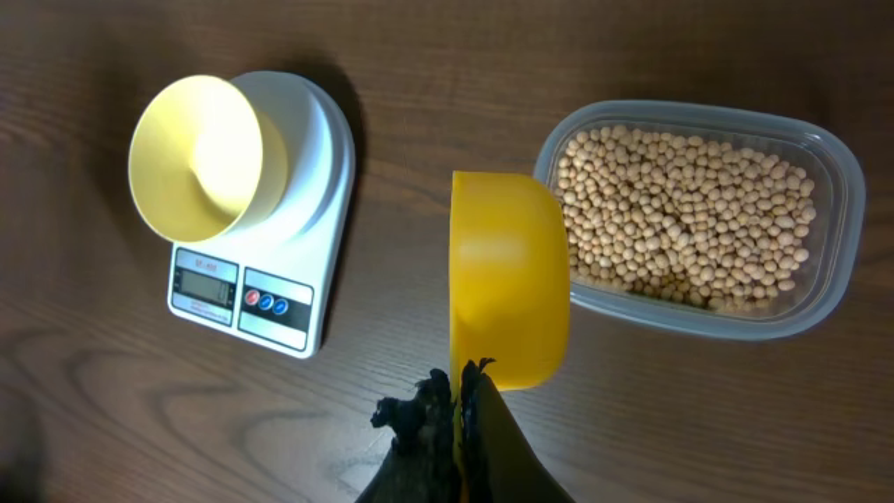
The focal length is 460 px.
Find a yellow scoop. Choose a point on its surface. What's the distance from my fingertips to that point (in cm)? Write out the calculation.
Where the fingertips would meet: pixel (441, 415), depth ~ 9.5 cm
Yellow scoop: pixel (510, 284), depth ~ 10.8 cm
Forward = object depth - fingertip depth = 10.8 - 9.5 = 1.3 cm
Right of the fingertips ~ 1.6 cm
Down from the fingertips ~ -2.6 cm
Distance = sqrt(forward**2 + right**2 + down**2) = sqrt(1.3**2 + 1.6**2 + (-2.6)**2) = 3.3 cm
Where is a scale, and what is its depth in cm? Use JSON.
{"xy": [249, 281], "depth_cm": 37.2}
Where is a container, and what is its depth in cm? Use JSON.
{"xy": [805, 146], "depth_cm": 23.1}
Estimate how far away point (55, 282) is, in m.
0.46
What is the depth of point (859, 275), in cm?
27.8
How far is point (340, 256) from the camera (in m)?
0.37
